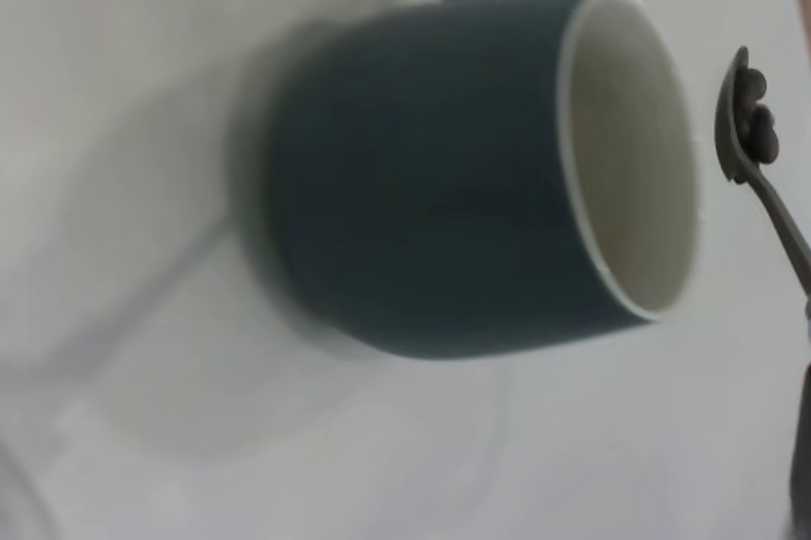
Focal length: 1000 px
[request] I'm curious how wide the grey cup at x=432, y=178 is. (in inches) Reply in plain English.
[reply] To grasp the grey cup at x=432, y=178, the gripper must open about 4.7 in.
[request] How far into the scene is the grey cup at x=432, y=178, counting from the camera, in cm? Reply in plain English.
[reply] The camera is separated from the grey cup at x=432, y=178 by 22.6 cm.
